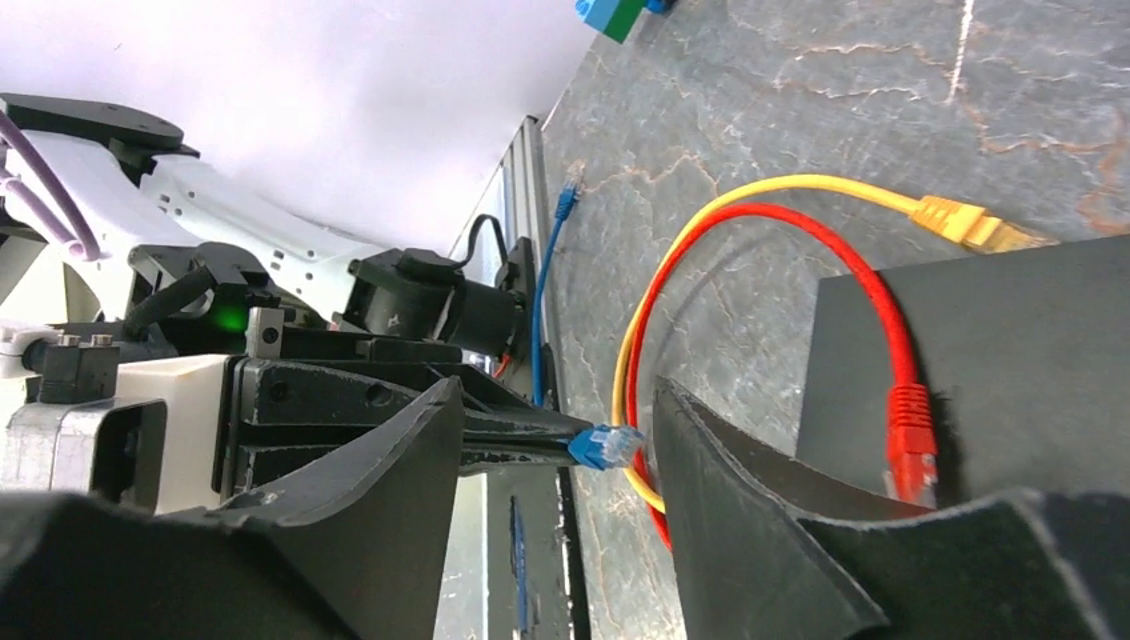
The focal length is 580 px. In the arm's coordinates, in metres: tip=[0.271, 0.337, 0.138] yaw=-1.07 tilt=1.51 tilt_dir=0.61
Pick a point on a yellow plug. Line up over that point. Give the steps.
Yellow plug: pixel (958, 220)
Going straight down, the gripper lands at: (868, 471)
Offset right in the image ≈ 0.064 m
Offset up in the image ≈ 0.065 m
Image right, in the arm's axes = (cos(yaw), sin(yaw)) = (cos(-1.07), sin(-1.07)) = (0.480, -0.877)
Image up, in the arm's axes = (-sin(yaw), cos(yaw)) = (0.877, 0.480)
Move = offset right * image right + offset up * image up = 0.064 * (0.480, -0.877) + 0.065 * (0.877, 0.480) = (0.088, -0.025) m
Target = tip + move = (0.271, 0.337) + (0.088, -0.025) = (0.359, 0.312) m
Length of the move = sqrt(0.088^2 + (-0.025)^2) = 0.091 m
Lined up before moving (within 0.02 m)? 0.091 >= 0.02, so no
